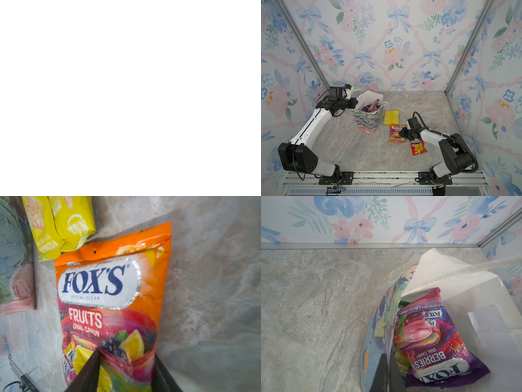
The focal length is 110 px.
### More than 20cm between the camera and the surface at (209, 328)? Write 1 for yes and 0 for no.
0

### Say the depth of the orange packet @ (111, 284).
Looking through the camera, the orange packet @ (111, 284) is about 7.3cm away.

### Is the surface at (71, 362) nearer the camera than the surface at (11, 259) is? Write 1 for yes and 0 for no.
1

